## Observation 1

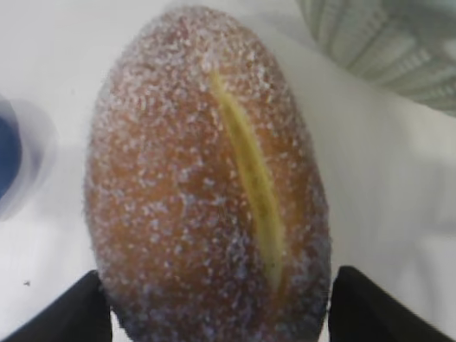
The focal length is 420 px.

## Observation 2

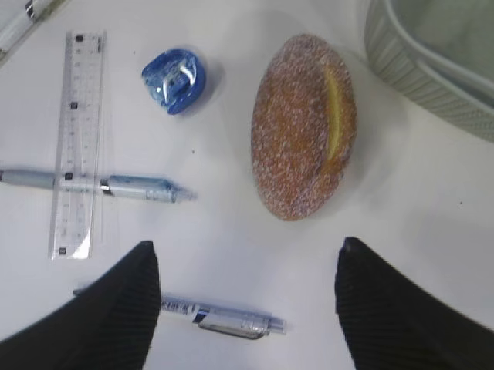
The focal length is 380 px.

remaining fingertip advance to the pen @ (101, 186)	14.2 cm
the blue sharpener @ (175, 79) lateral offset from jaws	4.3 cm to the left
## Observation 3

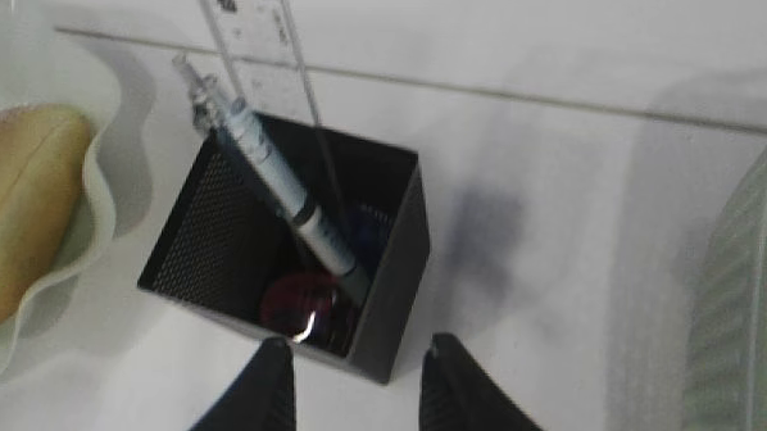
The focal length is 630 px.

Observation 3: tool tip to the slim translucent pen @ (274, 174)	10.1 cm
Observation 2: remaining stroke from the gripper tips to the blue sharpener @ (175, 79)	16.0 cm
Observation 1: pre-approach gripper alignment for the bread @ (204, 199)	0.3 cm to the left, 3.3 cm up
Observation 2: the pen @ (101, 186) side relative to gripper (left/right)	Left
